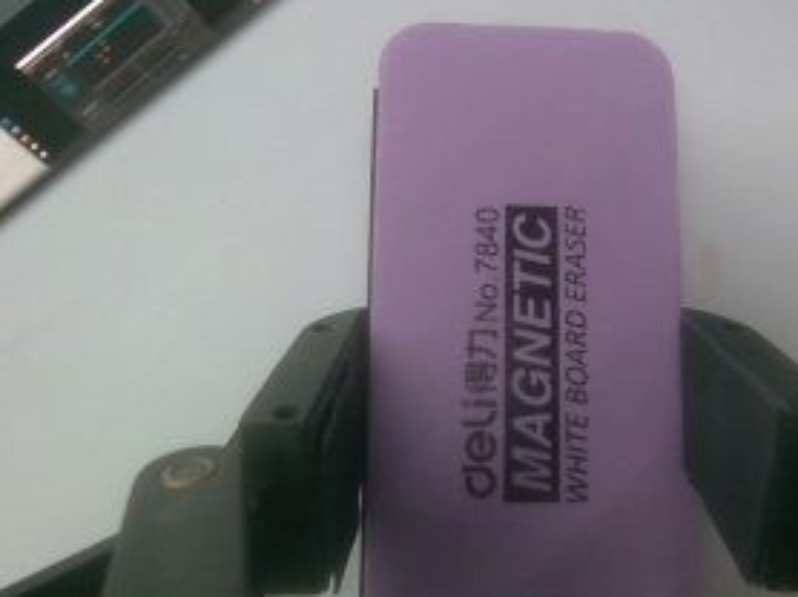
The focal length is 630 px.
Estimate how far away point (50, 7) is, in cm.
119.9
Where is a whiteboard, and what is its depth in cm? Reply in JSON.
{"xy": [76, 357], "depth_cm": 12.6}
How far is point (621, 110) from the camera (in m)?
0.092
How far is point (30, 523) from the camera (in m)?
0.122
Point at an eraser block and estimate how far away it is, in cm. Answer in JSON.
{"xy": [532, 561], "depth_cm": 8.5}
